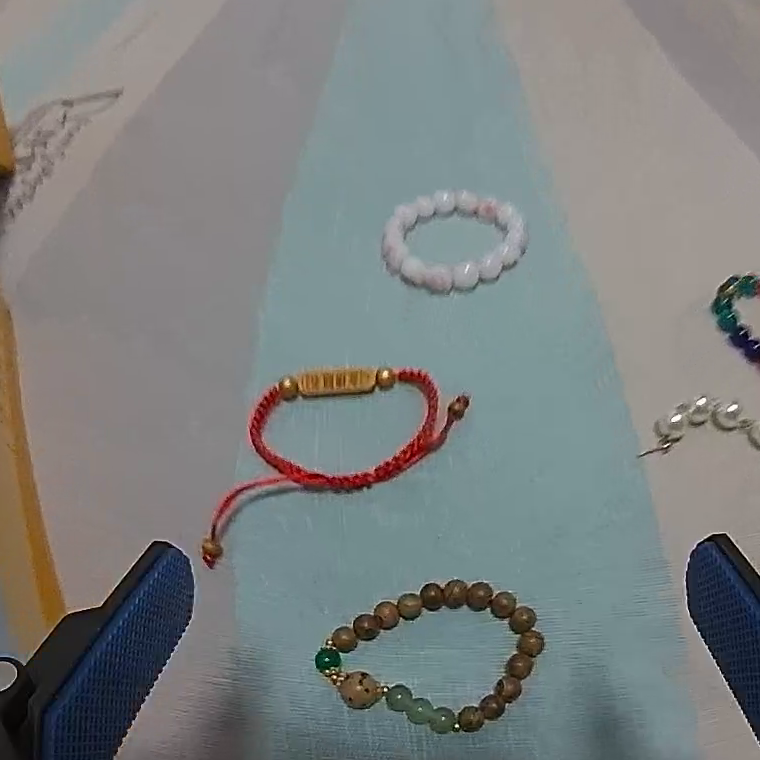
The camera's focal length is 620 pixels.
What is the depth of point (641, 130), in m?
0.37
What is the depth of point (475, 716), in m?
0.17
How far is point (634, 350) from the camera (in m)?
0.25
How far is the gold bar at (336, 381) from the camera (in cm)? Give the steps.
True size ≈ 3.0 cm
Edges: (298, 383), (376, 379)
Size in pixels = √((376 − 298)² + (383 − 379)²) = 78 px
Distance = focal length × true size ÷ size in pixels = 620 × 3.0 ÷ 78 = 23.8 cm
